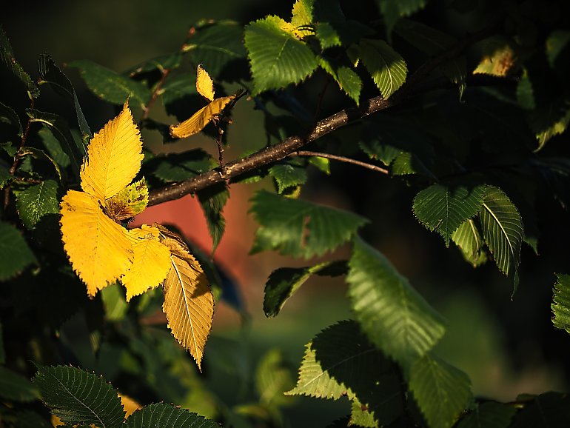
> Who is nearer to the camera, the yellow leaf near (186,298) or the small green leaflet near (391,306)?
Should be the small green leaflet.
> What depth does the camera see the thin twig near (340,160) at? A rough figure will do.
517mm or so.
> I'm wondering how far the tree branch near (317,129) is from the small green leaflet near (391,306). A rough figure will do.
Approximately 132mm.
